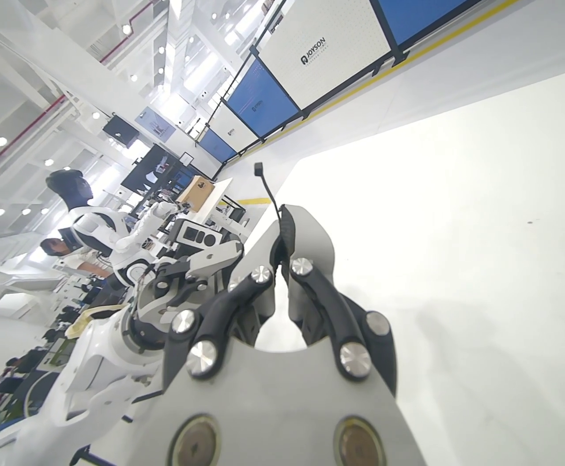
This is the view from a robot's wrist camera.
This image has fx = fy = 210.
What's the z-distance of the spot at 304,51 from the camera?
Roughly 228.3 cm.
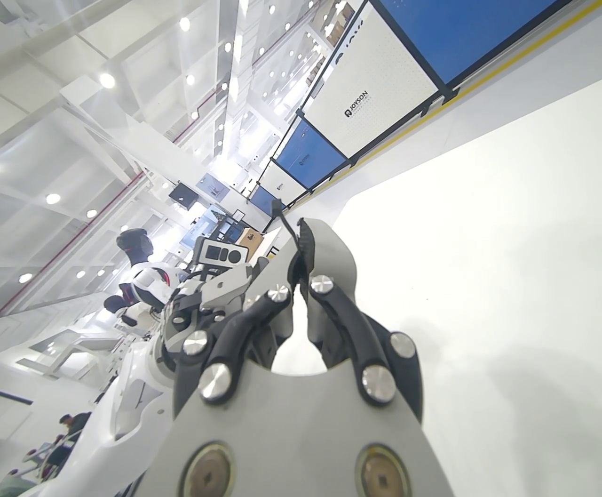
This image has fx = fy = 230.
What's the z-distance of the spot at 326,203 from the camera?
Roughly 298.6 cm.
